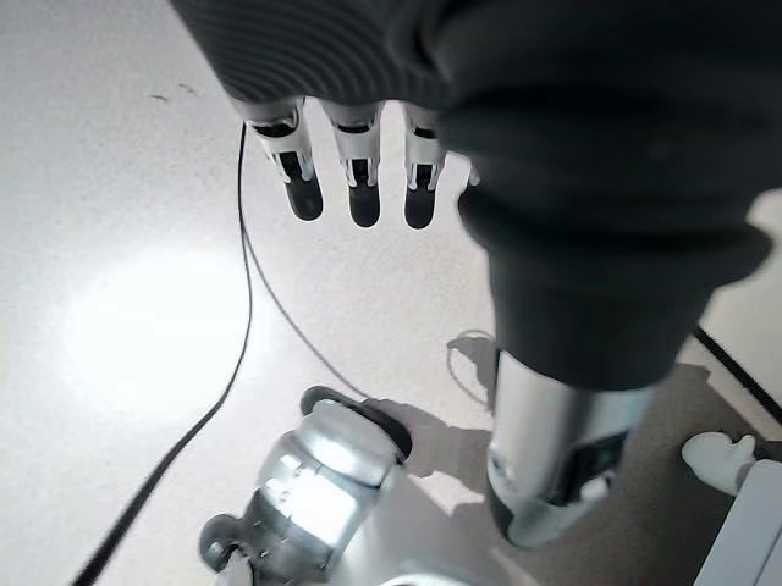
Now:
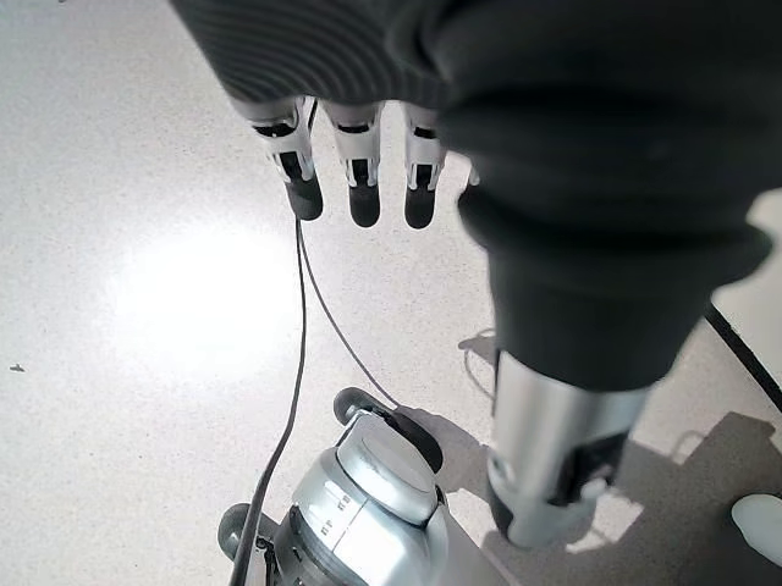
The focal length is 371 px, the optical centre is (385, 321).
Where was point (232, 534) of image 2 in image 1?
[213, 544]
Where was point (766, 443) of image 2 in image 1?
[704, 386]
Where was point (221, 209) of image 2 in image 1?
[164, 226]
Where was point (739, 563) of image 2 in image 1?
[696, 499]
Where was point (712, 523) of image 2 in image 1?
[666, 465]
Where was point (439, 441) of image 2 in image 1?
[408, 427]
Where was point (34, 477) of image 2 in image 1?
out of view
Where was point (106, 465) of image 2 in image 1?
[73, 500]
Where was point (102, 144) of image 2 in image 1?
[30, 173]
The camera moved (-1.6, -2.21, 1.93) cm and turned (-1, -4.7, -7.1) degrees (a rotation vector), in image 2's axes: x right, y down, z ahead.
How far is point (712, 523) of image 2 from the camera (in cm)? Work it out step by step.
In image 1: (666, 465)
Lens distortion: small
Corrected for the turn = (666, 465) rotated by (1, 4.7, 7.1) degrees = (693, 504)
Disparity in x = 693 - 712 = -19 px
Pixels from centre = 693 - 385 = 308 px
Depth = (focal length * move right - pixels from centre * move ahead) / disparity = (371 * (-1.6) - 308 * 1.93) / (-19) = (-593.6 - 594.44) / (-19) = -1188.04 / (-19) = 62.5 cm
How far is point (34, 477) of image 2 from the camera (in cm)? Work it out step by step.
In image 1: out of view, so can't triangulate
Depth by eye: about 56.1 cm
